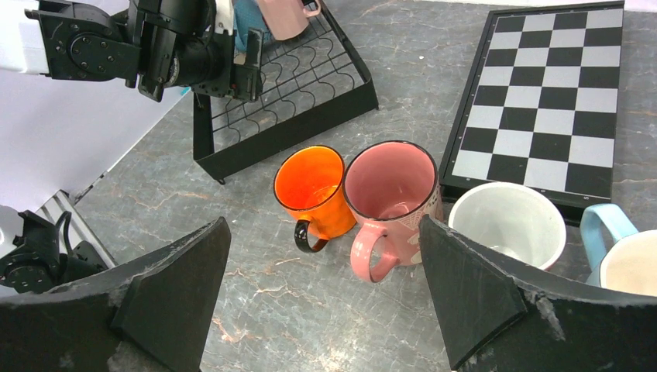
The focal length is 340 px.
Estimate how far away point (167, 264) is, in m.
0.092
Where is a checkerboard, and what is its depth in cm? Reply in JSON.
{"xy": [534, 129], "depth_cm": 36.9}
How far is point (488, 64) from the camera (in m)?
0.443
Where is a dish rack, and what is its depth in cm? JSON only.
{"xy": [318, 84], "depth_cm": 60.6}
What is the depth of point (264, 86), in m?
0.655
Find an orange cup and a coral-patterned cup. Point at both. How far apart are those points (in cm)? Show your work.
Orange cup: at (308, 193), depth ≈ 43.4 cm
Coral-patterned cup: at (390, 174), depth ≈ 35.1 cm
Offset across the image ≈ 9.3 cm
Depth offset = 43.4 − 35.1 = 8.3 cm
Straight-line distance = √(offset across the image² + depth offset²) = √(9.3² + 8.3²) = 12.5 cm
